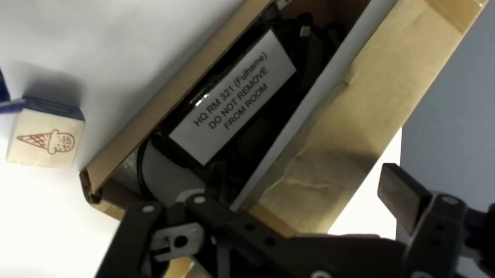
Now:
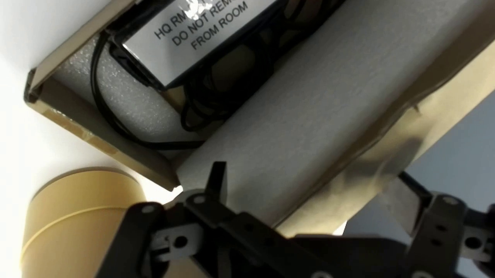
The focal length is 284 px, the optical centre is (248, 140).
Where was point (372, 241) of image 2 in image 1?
on the gripper
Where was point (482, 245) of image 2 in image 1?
on the gripper
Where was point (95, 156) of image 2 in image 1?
hidden
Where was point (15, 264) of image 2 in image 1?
out of view
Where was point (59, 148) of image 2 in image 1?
hidden
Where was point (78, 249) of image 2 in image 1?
out of view
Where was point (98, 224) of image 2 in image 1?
out of view
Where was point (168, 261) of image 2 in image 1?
on the gripper
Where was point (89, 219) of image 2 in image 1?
out of view
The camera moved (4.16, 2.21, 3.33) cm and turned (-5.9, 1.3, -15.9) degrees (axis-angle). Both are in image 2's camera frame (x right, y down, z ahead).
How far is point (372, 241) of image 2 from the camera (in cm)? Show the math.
Match in image 1: it moves with the camera, so can't triangulate
Depth by eye ≈ 9.4 cm
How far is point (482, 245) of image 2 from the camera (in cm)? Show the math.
Match in image 1: it moves with the camera, so can't triangulate
Depth by eye ≈ 11.2 cm
